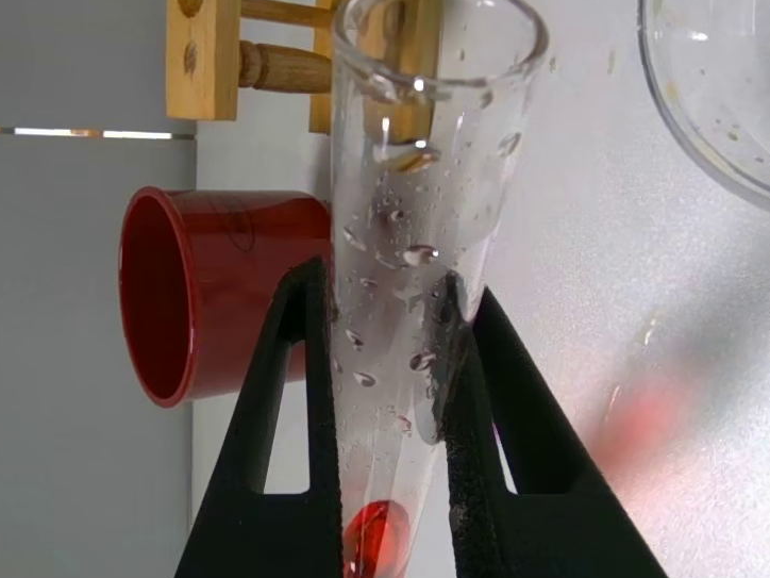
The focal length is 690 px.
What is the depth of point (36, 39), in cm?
37.5
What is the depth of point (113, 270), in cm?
43.1
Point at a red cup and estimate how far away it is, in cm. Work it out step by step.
Pixel: (211, 244)
Endpoints: (220, 394), (226, 191)
Size in the image = √((226 − 220)² + (394 − 191)²) = 203 px
Physical size ≈ 7.4 cm
Depth = focal length × physical size ÷ size in the image = 690 × 7.4 ÷ 203 = 25.2 cm
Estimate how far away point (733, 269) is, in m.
0.166
